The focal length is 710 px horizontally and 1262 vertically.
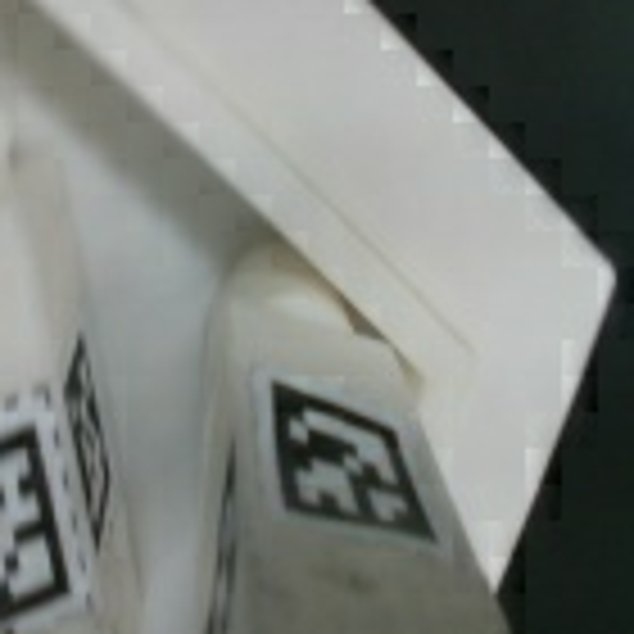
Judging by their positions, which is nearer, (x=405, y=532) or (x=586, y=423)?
(x=405, y=532)

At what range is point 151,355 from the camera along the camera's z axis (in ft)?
0.510

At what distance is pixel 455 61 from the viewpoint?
0.157 metres

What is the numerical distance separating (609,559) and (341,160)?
0.102 metres

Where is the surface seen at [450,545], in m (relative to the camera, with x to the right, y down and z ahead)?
(0.017, 0.017, 0.093)

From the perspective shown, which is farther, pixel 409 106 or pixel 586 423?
pixel 586 423

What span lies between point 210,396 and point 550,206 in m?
0.067

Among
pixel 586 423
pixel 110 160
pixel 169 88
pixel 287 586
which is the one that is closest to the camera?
pixel 287 586

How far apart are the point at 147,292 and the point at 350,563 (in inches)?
3.24

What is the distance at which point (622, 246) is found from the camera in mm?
170

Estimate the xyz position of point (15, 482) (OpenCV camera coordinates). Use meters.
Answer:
(-0.054, 0.017, 0.125)

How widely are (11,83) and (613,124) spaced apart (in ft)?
0.426

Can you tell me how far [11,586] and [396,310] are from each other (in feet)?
0.251

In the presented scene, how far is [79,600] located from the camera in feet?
0.428

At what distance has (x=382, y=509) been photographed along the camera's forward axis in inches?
3.72

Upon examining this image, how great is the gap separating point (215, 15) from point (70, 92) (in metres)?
0.041

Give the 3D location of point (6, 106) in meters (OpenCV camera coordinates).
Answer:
(-0.063, -0.024, 0.142)

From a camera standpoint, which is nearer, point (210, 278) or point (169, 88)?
point (169, 88)

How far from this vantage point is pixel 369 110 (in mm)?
127

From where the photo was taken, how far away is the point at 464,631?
8.1 centimetres

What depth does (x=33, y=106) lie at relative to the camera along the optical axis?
5.64 inches

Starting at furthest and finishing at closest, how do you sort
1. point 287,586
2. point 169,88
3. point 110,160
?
point 110,160, point 169,88, point 287,586

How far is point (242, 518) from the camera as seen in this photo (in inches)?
3.43
